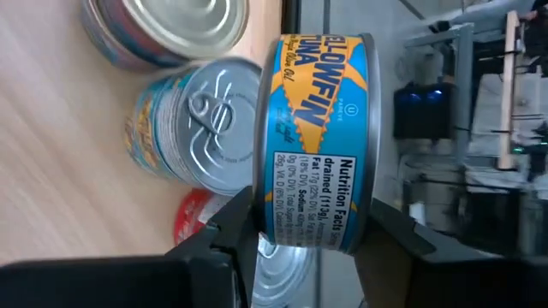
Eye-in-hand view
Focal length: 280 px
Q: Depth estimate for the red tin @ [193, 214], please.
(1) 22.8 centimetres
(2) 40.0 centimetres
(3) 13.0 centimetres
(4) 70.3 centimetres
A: (1)
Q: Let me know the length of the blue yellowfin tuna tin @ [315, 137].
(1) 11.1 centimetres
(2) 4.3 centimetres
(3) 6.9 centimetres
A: (3)
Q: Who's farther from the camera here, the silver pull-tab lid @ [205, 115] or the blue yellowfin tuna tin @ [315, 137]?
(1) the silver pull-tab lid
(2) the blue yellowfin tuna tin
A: (1)
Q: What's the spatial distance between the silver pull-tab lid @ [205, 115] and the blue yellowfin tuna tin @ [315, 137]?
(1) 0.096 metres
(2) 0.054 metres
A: (1)
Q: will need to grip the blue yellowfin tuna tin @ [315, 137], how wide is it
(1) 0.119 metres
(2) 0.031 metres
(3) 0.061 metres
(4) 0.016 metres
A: (2)
